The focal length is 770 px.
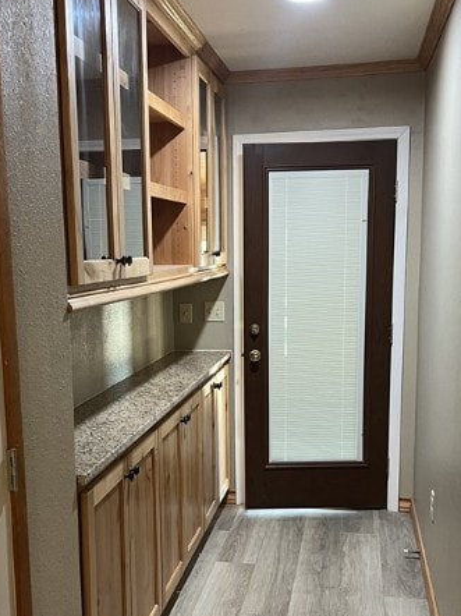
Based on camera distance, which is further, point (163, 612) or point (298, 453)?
point (298, 453)

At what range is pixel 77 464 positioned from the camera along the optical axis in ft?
7.11

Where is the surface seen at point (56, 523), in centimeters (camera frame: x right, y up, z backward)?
(-45, -56, -193)

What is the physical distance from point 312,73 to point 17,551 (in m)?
3.40

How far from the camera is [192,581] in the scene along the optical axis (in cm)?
356

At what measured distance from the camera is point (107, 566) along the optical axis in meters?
2.33

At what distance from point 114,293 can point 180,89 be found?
4.78 feet

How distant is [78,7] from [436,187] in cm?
192

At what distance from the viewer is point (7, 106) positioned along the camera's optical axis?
5.63ft

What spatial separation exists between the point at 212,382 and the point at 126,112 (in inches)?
69.3

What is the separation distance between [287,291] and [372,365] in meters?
0.65

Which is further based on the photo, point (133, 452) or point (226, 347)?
point (226, 347)

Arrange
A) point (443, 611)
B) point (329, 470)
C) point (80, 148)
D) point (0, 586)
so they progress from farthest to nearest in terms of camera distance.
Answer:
point (329, 470) → point (443, 611) → point (80, 148) → point (0, 586)

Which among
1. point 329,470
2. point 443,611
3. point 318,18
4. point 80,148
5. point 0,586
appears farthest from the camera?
point 329,470

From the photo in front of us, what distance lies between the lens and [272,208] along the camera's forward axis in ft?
14.7

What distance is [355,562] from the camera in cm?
381

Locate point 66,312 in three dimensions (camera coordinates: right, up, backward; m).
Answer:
(-0.44, -0.01, -2.05)

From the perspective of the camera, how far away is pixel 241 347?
4584 millimetres

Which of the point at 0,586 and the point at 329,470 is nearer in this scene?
the point at 0,586

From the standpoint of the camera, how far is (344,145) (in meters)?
4.42

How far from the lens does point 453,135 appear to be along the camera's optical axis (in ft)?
9.83

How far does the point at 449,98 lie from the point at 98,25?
4.80ft

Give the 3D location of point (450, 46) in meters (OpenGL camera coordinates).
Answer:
(0.84, 1.00, -3.14)
